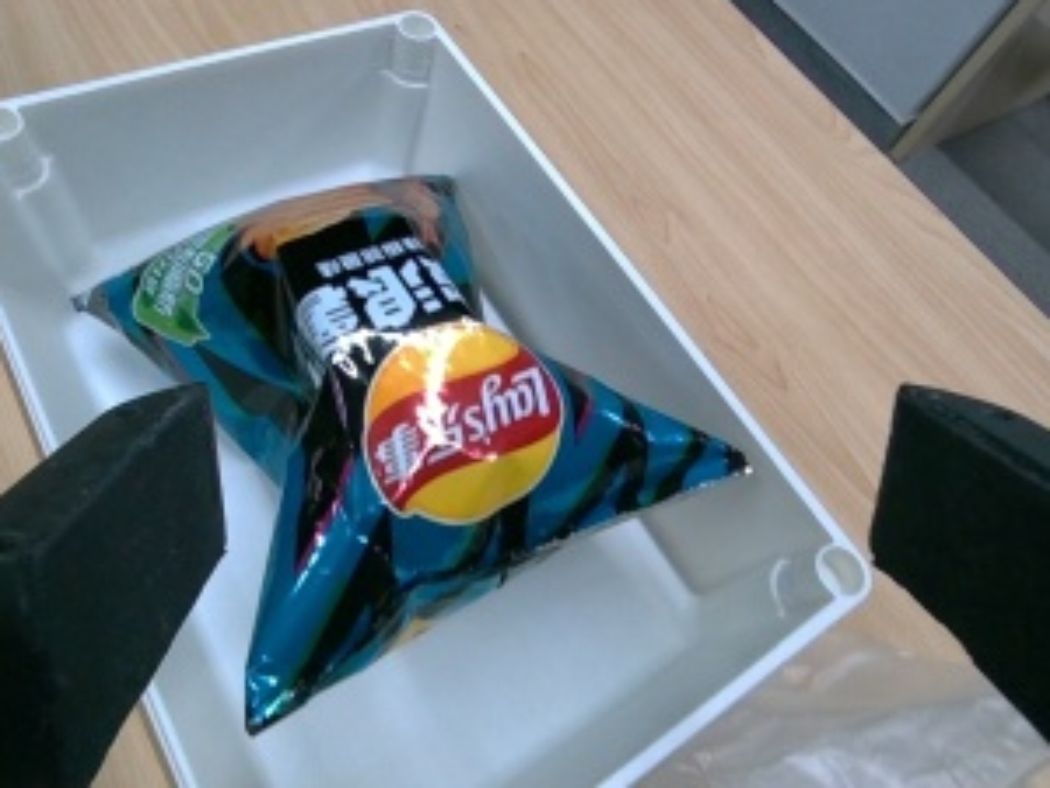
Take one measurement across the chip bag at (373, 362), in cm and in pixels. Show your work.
Physical span ≈ 14.2 cm
Opposite edges: (288, 201), (493, 587)
Apparent span = sqrt((493 - 288)^2 + (587 - 201)^2) = 437 px
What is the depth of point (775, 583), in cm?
26.0
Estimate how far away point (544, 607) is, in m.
0.293
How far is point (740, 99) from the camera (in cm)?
46.9
